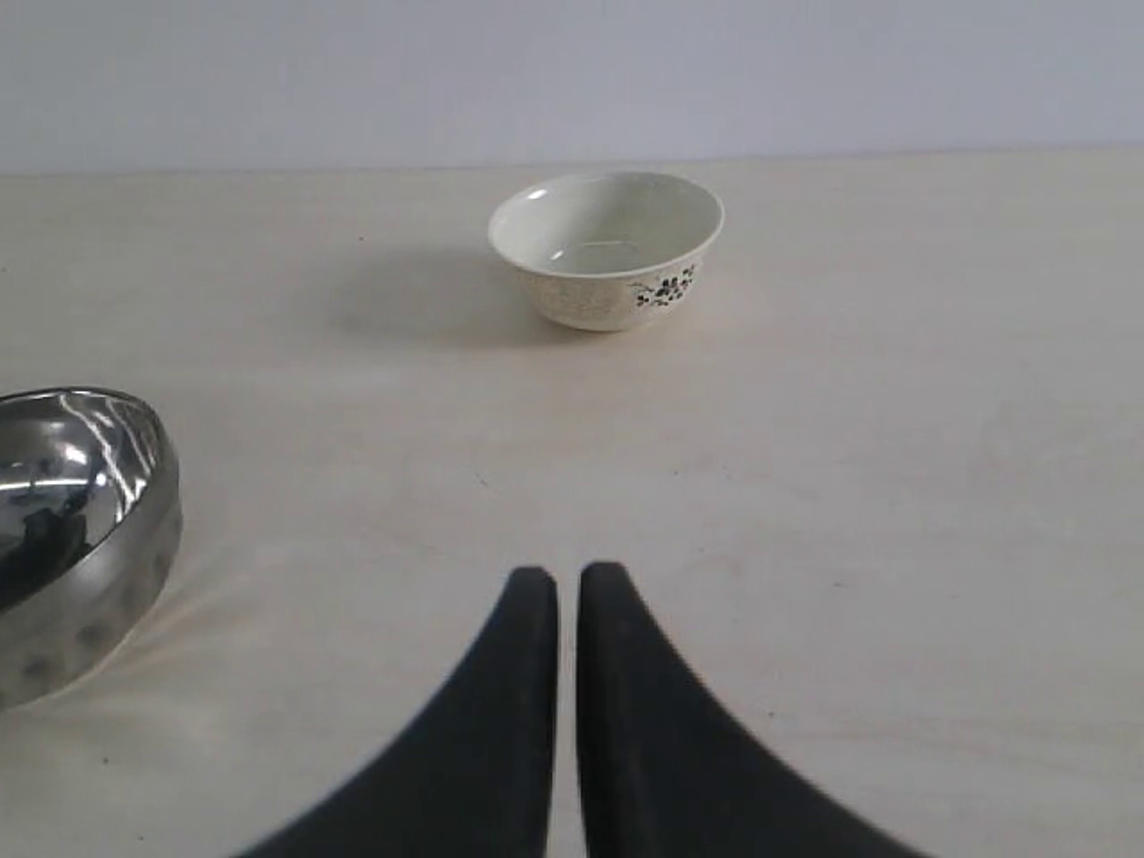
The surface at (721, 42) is 8 centimetres above the table.
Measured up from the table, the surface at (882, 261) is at 0 centimetres.
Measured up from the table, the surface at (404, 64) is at 8 centimetres.
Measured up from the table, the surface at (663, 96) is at 5 centimetres.
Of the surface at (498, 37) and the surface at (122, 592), the surface at (122, 592) is lower.
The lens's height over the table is 26 centimetres.
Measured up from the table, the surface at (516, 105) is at 5 centimetres.
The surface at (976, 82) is 5 centimetres above the table.
